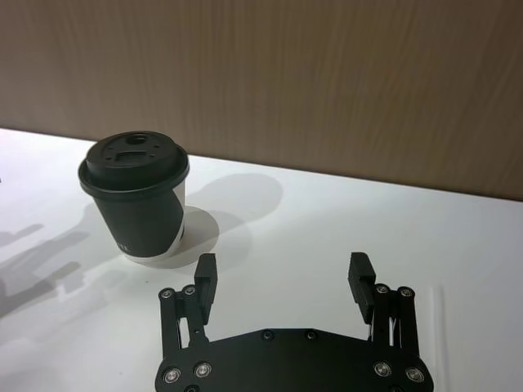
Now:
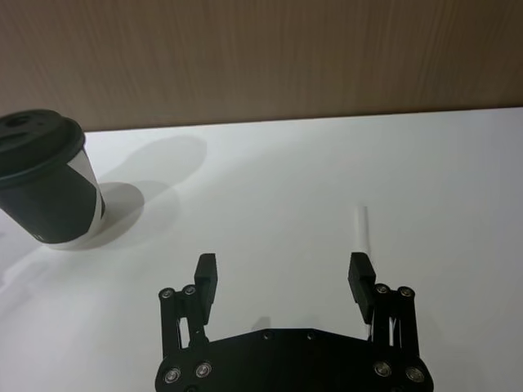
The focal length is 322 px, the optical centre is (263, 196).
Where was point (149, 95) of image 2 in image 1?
[240, 132]
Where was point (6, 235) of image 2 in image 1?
[91, 237]
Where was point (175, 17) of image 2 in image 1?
[283, 69]
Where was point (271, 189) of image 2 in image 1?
[343, 245]
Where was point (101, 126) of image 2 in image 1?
[188, 152]
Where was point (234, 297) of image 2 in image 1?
hidden
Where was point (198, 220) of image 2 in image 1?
[268, 262]
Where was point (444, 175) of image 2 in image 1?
out of view
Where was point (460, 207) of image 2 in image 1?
out of view
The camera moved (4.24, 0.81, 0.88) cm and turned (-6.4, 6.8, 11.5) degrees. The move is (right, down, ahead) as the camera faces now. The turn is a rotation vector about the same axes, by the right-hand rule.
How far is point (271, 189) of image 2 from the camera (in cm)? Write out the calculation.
In image 1: (343, 245)
Lens distortion: small
Without the rotation = (343, 245) rotated by (6.4, -6.8, -11.5) degrees = (307, 196)
Shift in x = 307 - 271 = 36 px
Pixels from centre = 307 - 263 = 44 px
Depth = (focal length * move right - pixels from centre * move ahead) / shift = (322 * 4.24 - 44 * 0.88) / 36 = (1365.28 - 38.72) / 36 = 1326.56 / 36 = 36.8 cm
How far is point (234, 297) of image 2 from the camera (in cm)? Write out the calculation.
In image 1: hidden, so can't triangulate
Estimated depth: about 26.5 cm
